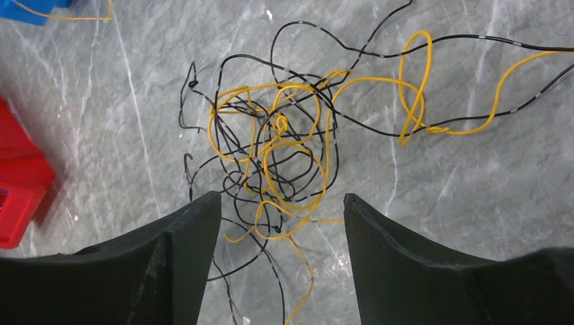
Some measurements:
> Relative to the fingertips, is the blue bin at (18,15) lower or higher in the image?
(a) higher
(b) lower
a
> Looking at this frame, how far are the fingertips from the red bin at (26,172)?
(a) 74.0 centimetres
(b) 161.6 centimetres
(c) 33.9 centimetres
c
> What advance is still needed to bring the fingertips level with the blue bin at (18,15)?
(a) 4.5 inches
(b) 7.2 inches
b
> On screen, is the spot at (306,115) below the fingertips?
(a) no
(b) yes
a
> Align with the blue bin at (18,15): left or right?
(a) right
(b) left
b
